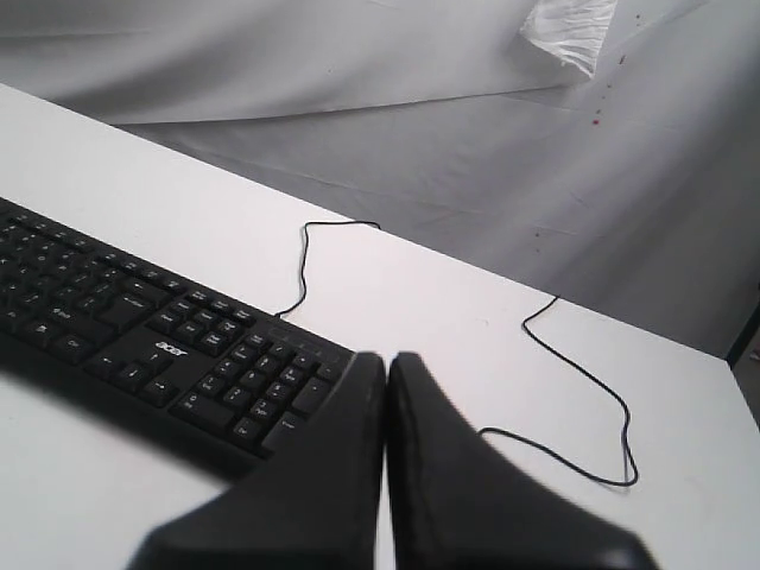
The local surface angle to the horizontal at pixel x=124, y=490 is 0°.
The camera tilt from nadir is 63°.
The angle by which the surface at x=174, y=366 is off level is 2°.
